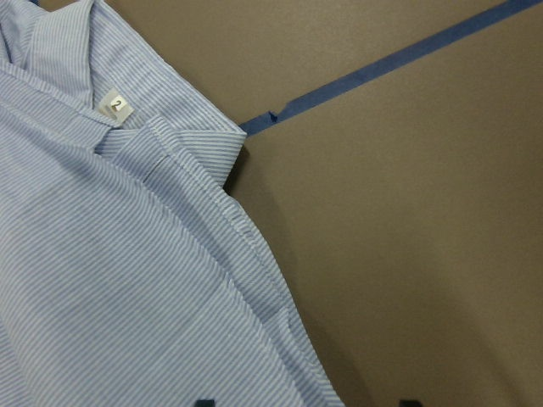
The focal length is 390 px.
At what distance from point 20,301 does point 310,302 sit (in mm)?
145

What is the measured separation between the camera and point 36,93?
254 millimetres

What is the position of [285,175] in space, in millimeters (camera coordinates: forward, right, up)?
(226, 7, 15)

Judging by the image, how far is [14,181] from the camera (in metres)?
0.219

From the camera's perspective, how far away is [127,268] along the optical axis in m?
0.206

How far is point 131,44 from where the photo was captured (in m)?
0.263

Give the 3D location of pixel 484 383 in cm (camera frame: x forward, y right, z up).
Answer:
(18.5, 10.0, -8.6)

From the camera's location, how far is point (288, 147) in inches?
9.05

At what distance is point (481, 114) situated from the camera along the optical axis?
214 mm

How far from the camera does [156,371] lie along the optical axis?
18.8cm

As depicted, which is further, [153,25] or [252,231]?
[153,25]

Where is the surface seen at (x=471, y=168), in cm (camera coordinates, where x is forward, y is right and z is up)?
(20.9, 10.6, 1.8)

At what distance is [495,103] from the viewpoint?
8.44 inches

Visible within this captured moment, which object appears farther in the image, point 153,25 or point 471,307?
point 153,25

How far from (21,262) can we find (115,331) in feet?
0.200

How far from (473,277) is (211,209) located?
0.138 metres

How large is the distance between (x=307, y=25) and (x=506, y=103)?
0.124m

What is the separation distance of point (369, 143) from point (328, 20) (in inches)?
3.37

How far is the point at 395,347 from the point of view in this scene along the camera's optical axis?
196mm

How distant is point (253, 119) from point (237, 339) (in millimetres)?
127

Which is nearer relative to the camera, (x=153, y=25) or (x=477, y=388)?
(x=477, y=388)
